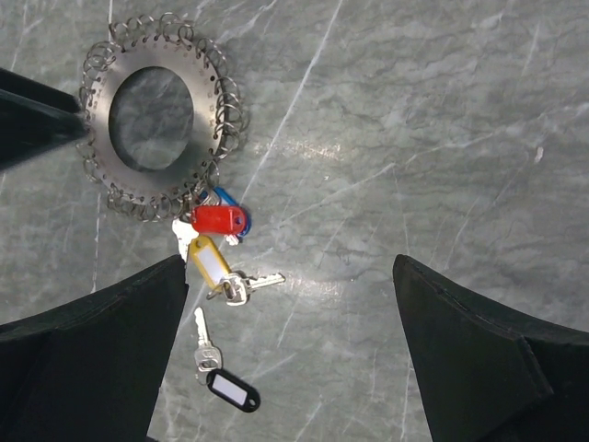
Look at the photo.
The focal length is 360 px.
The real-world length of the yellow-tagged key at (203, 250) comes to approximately 39 millimetres.
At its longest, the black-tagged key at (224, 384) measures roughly 48 millimetres.
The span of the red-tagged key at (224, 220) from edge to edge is 21 millimetres.
